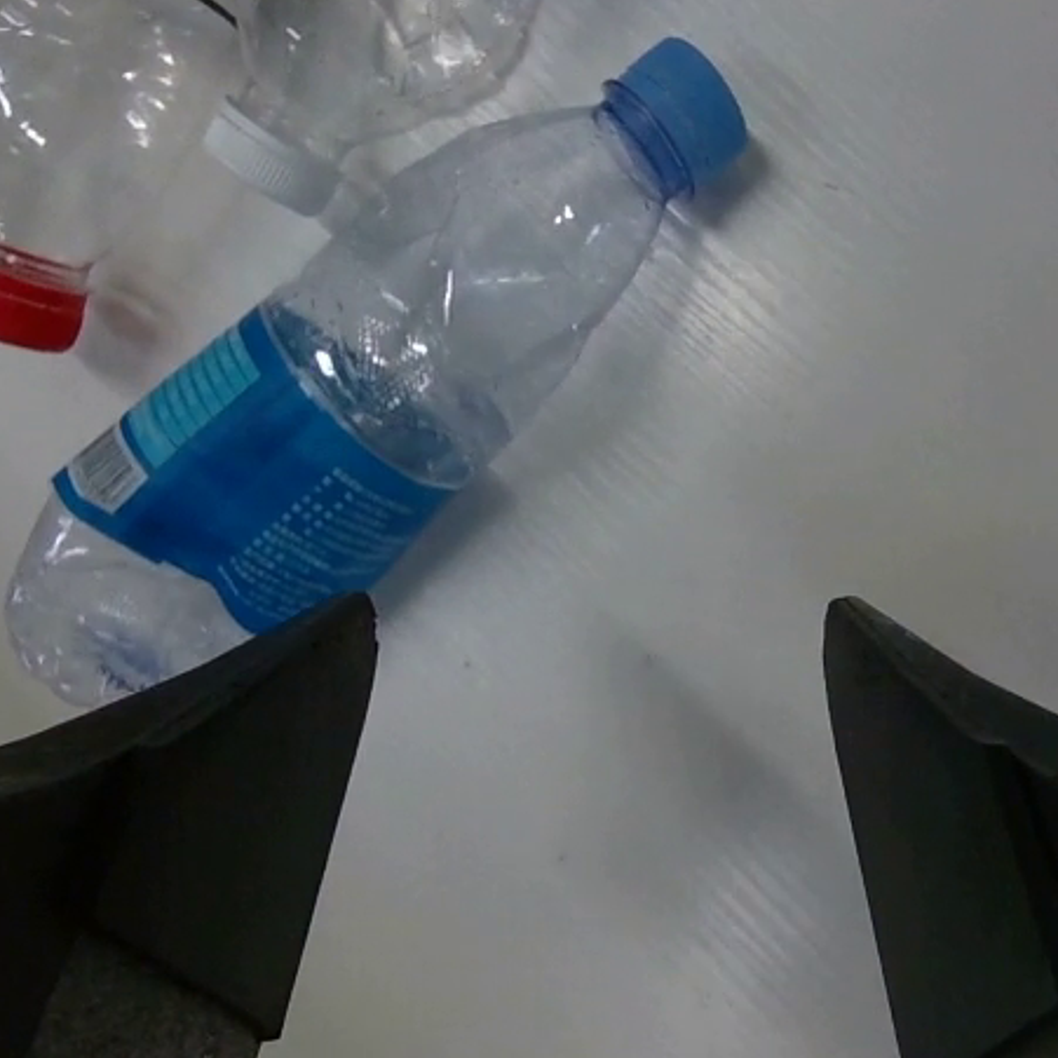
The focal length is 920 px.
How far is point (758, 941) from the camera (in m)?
0.245
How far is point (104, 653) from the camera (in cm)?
22.2
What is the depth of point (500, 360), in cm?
21.1
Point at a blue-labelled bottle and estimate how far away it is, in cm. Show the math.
Position in the image: (263, 486)
Edges: (43, 679), (724, 82)
Apparent size = √((724 − 43)² + (679 − 82)²) = 906 px
Physical size ≈ 21.3 cm
Depth = focal length × physical size ÷ apparent size = 920 × 21.3 ÷ 906 = 21.6 cm
